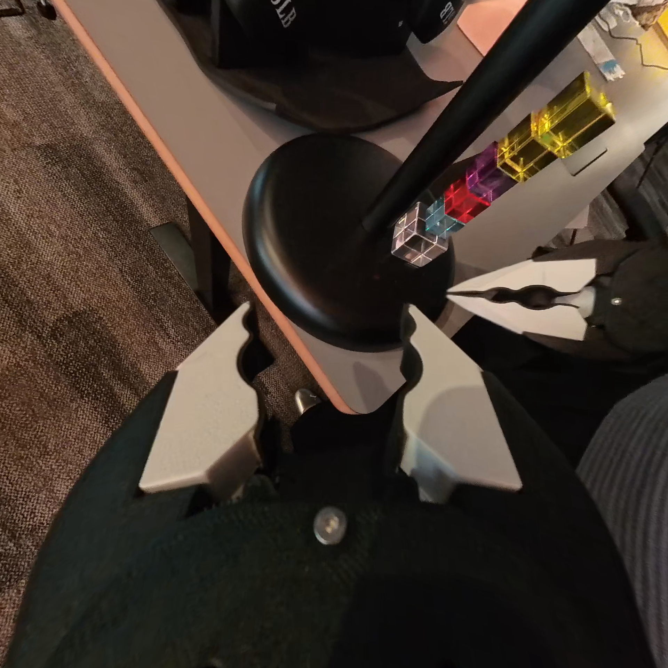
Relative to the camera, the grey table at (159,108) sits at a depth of 263 mm.
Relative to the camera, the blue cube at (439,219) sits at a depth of 239 mm.
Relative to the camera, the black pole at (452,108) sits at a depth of 170 mm.
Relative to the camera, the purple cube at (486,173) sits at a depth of 197 mm.
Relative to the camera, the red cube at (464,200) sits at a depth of 217 mm.
